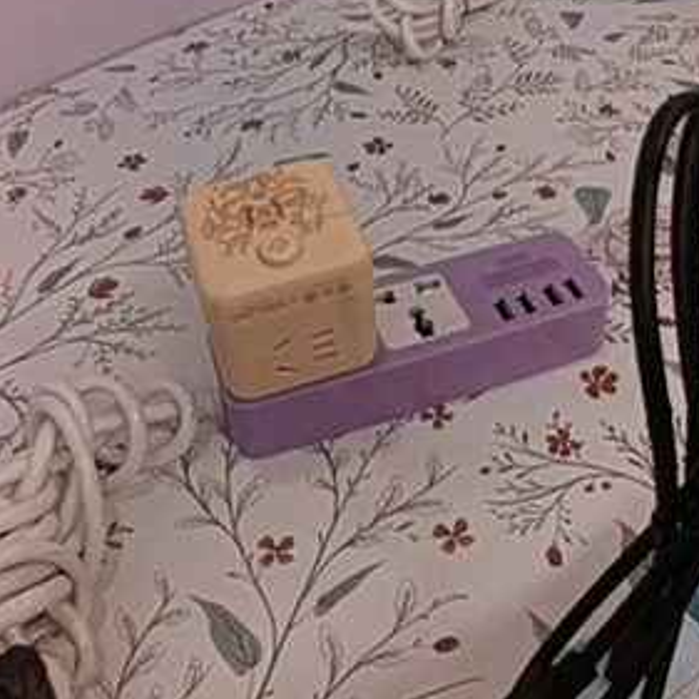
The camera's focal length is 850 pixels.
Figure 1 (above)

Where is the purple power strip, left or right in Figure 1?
Right.

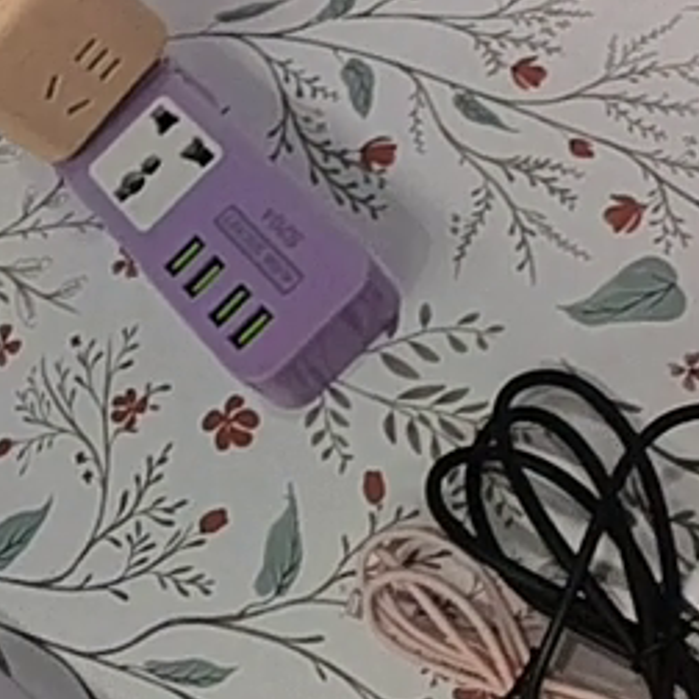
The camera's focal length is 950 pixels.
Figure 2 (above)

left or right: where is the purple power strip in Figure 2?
Left.

